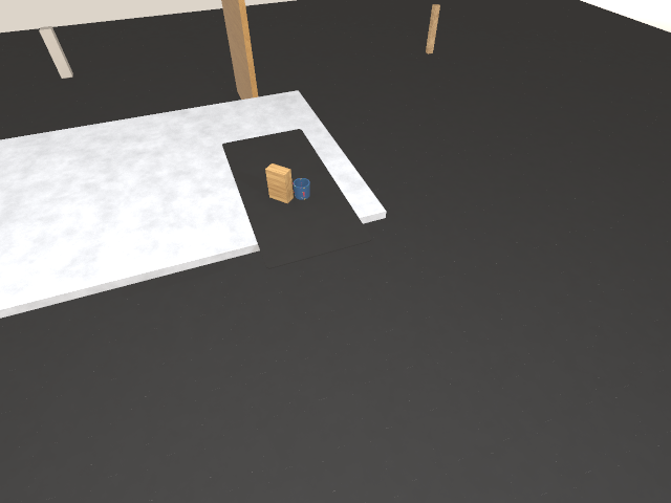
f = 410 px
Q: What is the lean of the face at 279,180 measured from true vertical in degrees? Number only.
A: 0
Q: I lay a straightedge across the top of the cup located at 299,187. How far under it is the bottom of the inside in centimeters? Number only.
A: 4
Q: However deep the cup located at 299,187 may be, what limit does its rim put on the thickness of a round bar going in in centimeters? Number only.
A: 4
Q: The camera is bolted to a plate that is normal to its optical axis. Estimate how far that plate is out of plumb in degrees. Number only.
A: 45
